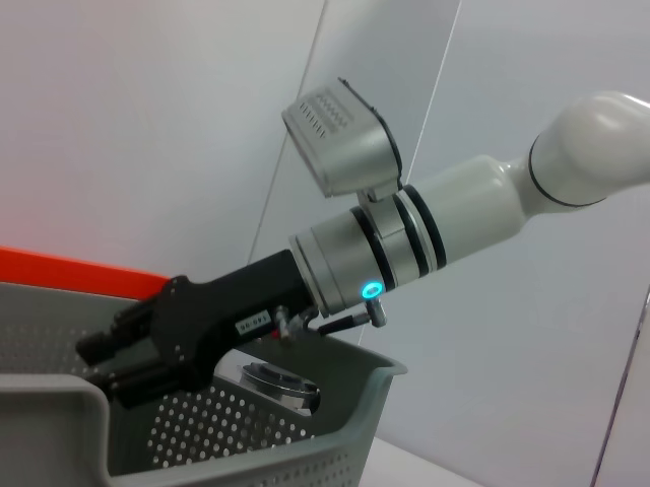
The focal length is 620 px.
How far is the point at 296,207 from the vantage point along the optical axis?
0.768 metres

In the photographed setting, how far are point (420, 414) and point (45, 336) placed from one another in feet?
2.180

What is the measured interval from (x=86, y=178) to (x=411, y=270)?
267 mm

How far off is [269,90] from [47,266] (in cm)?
31.6

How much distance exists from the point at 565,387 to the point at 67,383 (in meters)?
0.856

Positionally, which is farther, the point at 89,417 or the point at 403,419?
the point at 403,419

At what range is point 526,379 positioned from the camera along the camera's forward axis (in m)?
0.924

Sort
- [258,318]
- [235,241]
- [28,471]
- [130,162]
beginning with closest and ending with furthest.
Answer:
[28,471] → [258,318] → [130,162] → [235,241]

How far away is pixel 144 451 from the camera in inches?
20.53

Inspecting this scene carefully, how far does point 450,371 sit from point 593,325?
22.0 cm

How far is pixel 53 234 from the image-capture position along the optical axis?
0.479 meters

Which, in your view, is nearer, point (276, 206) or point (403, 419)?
point (276, 206)

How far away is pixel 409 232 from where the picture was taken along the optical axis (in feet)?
1.324

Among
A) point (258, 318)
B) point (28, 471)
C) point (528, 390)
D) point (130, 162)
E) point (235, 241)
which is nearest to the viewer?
point (28, 471)

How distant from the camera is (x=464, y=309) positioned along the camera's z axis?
98.3 cm

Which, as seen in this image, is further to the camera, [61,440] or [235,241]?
[235,241]

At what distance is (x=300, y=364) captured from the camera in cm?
47.7

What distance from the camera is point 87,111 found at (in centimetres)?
47.9

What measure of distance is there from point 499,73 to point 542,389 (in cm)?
50.1

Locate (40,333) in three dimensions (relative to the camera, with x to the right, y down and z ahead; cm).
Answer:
(-20.5, 6.3, 45.9)

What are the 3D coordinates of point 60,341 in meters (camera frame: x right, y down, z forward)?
(-0.196, 0.071, 0.474)

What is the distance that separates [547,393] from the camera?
90.9cm

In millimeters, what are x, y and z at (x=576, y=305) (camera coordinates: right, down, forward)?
(376, 85, 912)
